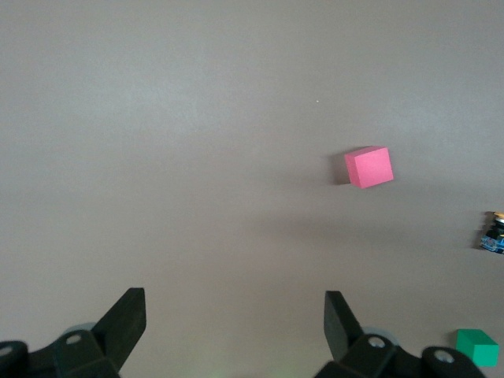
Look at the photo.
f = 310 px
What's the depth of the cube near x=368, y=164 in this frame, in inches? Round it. 21in
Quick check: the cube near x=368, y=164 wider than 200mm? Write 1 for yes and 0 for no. 0
